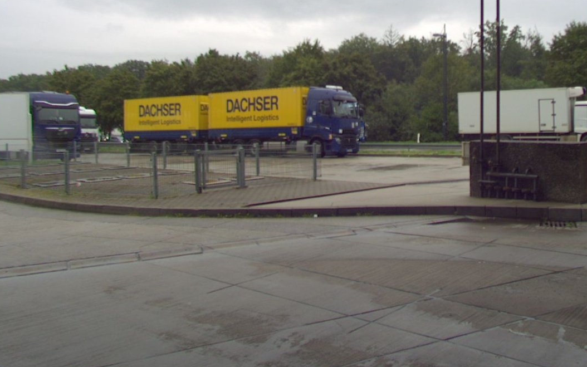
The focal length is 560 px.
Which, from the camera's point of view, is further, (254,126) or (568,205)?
(254,126)

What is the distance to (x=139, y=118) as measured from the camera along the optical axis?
40923 mm

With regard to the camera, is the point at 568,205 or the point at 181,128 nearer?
the point at 568,205

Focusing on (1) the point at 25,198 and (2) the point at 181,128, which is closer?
(1) the point at 25,198

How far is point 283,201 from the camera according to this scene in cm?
1067

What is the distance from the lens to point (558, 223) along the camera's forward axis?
28.3 ft

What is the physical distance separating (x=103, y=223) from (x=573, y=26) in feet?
142

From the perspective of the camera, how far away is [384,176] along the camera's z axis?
1776 cm

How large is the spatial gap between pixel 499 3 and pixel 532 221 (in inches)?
153

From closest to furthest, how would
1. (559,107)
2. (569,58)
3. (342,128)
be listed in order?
(342,128) < (559,107) < (569,58)

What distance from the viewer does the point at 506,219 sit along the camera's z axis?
29.4ft

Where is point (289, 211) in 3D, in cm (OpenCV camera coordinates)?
(-5, 46, 971)

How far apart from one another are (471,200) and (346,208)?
2.42m

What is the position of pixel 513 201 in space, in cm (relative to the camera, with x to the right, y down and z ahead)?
(393, 34, 963)

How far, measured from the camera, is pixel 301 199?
10.9m

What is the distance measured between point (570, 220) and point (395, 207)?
2862mm

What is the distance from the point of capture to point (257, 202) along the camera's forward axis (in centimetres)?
1083

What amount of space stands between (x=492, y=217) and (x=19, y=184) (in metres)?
12.1

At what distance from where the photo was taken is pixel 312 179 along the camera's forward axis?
48.0 ft

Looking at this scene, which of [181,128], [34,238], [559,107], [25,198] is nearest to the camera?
[34,238]

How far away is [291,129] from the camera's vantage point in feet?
105

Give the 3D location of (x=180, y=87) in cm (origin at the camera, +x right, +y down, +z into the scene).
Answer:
(-1238, -1039, 6255)

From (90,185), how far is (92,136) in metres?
35.9
